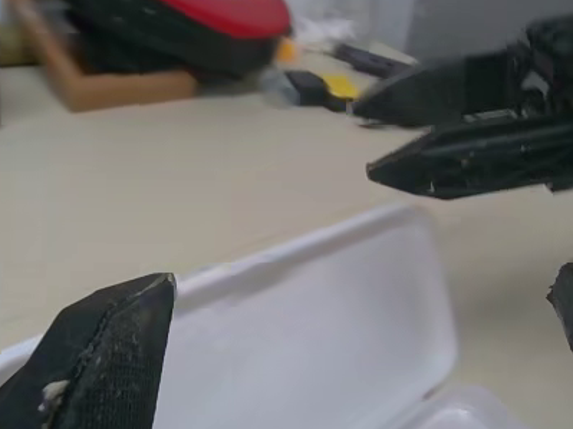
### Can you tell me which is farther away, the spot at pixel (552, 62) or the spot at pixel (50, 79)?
spot at pixel (50, 79)

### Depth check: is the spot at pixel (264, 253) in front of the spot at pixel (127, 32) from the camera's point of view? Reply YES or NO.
YES

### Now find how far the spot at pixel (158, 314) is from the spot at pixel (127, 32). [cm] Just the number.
45.6

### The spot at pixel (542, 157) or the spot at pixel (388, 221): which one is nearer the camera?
spot at pixel (542, 157)

